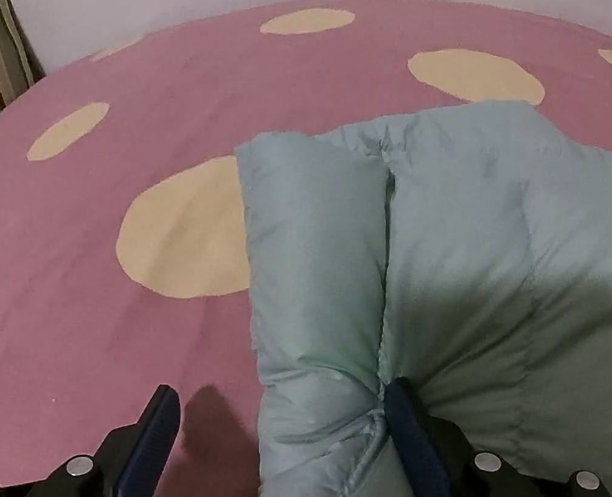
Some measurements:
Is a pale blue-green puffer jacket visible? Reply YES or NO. YES
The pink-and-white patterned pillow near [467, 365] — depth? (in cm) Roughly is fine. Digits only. not in frame
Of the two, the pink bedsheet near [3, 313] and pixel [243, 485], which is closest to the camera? pixel [243, 485]
